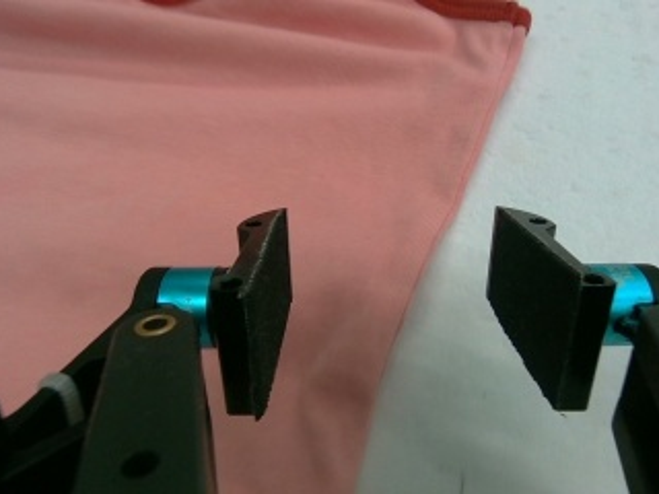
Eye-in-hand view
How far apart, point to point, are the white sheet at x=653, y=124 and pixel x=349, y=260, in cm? about 11.8 cm
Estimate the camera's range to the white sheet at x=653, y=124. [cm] about 15.2 cm
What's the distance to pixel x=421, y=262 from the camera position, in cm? about 13.6 cm
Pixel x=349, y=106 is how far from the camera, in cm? about 17.4 cm
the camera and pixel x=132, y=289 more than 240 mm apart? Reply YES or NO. NO
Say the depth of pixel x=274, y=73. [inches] about 7.5 in
